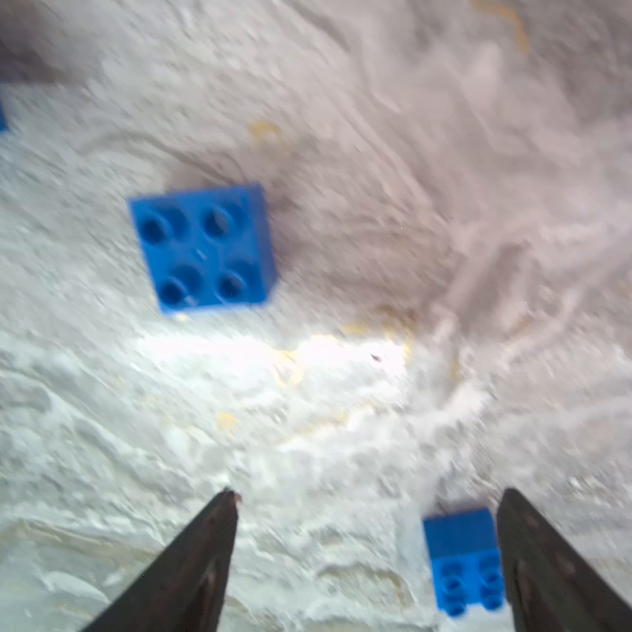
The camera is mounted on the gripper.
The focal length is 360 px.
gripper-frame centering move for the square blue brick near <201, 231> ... 4.3 cm left and 6.3 cm up.
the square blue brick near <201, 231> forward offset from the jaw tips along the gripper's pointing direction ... 2.9 cm.
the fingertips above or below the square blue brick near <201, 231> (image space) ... Below.
